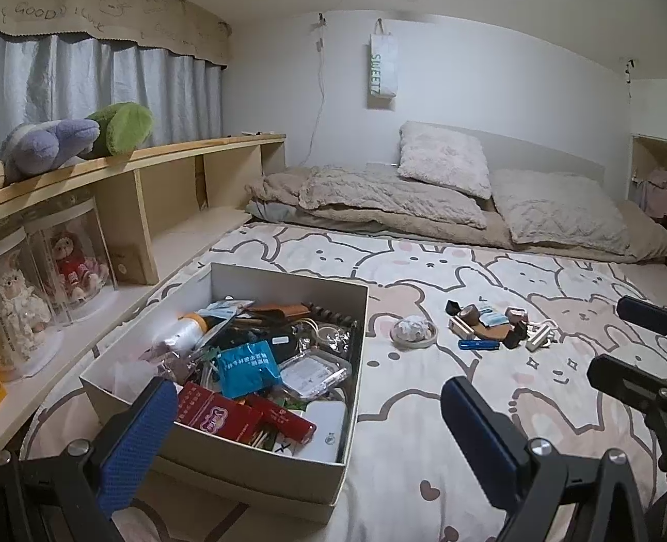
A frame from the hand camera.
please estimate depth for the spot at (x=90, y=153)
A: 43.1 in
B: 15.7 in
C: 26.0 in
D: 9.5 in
B

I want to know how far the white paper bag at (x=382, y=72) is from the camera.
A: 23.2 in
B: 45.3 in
B

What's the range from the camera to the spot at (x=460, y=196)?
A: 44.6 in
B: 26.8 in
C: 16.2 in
A

